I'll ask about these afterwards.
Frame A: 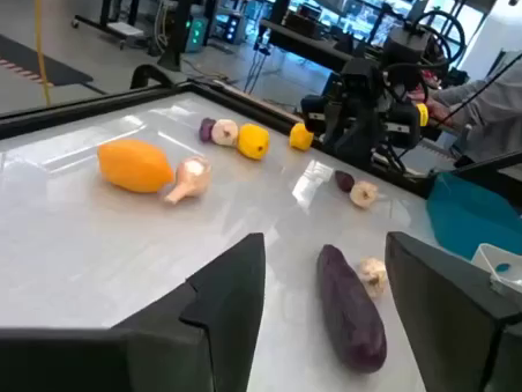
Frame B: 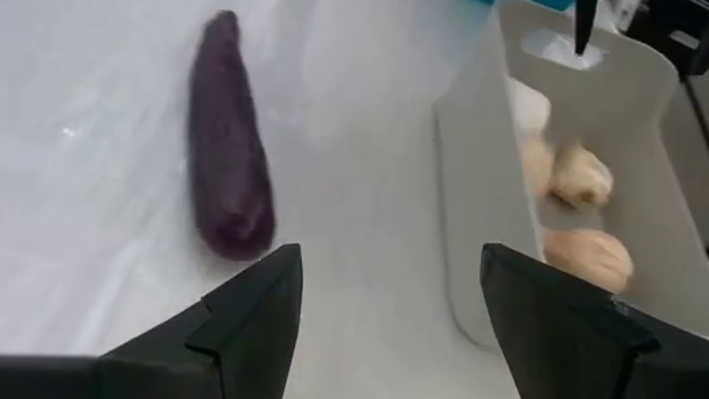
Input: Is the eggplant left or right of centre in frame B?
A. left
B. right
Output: A
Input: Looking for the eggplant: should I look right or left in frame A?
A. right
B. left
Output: A
